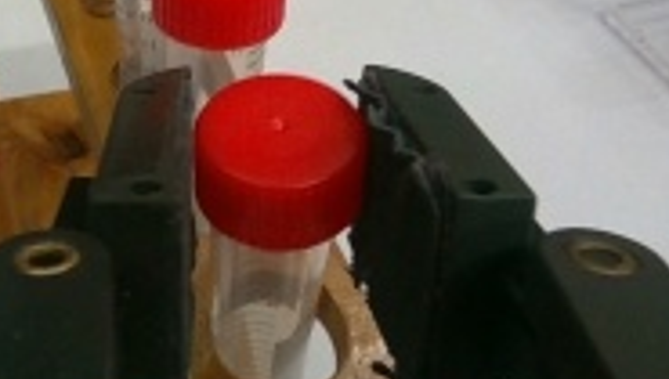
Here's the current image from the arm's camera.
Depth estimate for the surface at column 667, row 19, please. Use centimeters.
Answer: Maybe 36.5 cm.
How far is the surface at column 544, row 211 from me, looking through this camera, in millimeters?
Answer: I'd estimate 280 mm.
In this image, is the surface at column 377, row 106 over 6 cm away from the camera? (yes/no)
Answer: yes
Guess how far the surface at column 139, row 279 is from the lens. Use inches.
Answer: About 3.0 in from the camera.
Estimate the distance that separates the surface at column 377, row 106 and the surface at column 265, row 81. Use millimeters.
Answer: About 13 mm apart.
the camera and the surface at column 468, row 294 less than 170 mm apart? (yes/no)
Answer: yes
